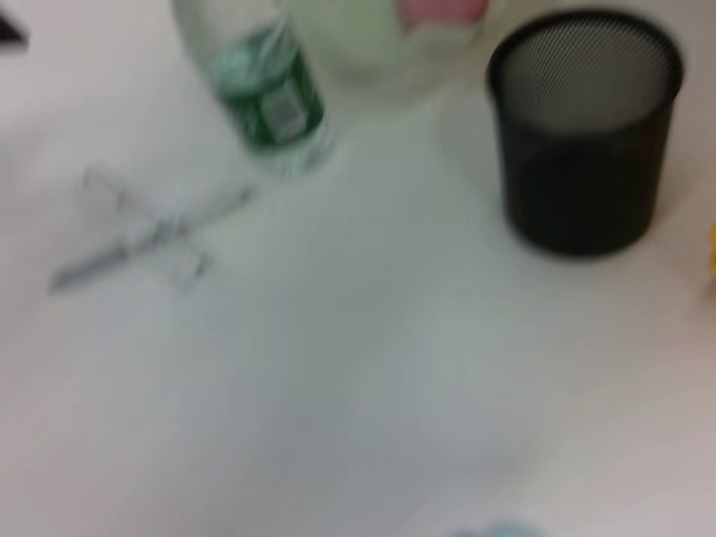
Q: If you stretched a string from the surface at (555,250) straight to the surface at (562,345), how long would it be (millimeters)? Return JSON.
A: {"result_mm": 52}
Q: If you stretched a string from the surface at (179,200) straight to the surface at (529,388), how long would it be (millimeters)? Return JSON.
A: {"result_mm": 261}
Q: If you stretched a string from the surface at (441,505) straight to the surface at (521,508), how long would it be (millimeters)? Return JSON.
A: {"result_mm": 36}
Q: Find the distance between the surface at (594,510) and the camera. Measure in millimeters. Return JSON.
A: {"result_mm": 298}
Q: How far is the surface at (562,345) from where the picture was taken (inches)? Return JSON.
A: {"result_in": 13.4}
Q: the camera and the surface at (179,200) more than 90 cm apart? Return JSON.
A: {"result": false}
